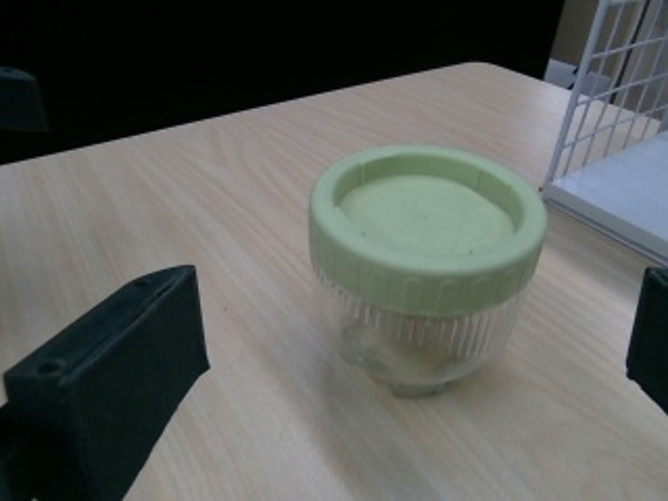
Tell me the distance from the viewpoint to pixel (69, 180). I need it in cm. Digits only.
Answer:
31.5
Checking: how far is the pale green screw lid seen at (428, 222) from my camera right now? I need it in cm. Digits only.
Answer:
15.7
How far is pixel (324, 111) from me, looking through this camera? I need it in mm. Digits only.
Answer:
412
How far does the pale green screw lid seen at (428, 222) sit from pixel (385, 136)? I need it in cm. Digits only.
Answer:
22.8
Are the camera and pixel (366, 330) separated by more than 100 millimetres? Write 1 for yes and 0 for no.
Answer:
1
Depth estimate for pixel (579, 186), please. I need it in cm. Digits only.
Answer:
28.0
